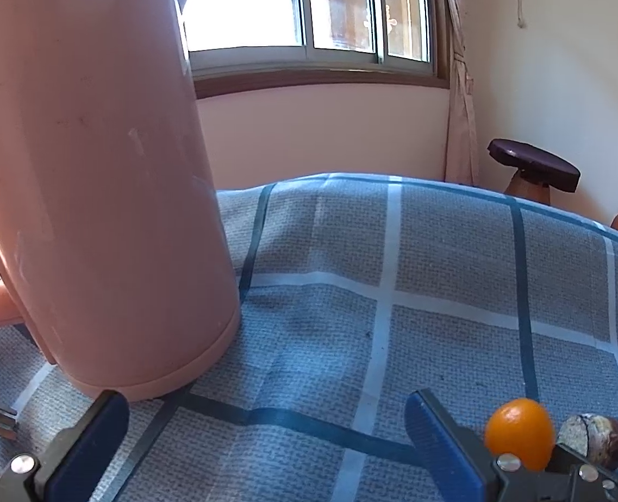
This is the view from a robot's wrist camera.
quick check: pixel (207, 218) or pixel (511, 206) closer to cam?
Pixel (207, 218)
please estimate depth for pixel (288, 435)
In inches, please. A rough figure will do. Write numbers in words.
Five inches
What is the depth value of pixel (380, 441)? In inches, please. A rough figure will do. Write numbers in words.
Five inches
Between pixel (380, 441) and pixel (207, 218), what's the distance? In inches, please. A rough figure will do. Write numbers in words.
Six inches
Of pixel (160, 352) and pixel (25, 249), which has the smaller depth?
Pixel (25, 249)
